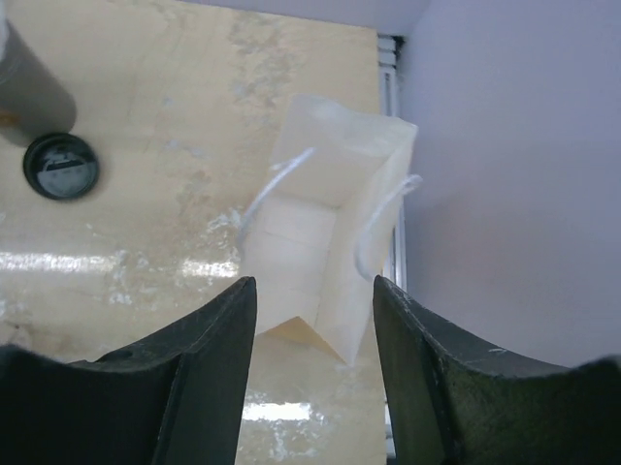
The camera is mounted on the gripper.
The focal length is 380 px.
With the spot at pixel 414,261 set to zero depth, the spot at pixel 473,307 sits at -16 cm.
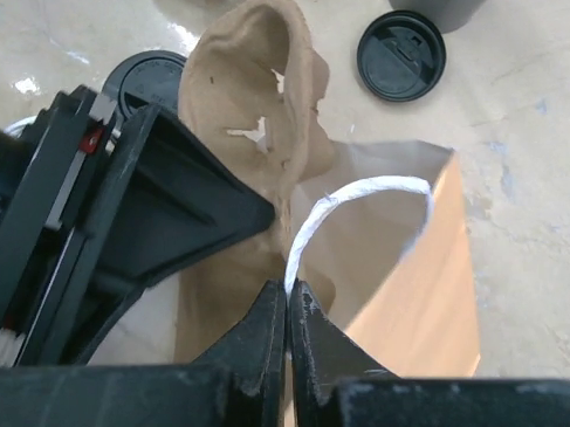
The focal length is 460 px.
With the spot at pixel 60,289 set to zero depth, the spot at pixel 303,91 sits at 6 cm.
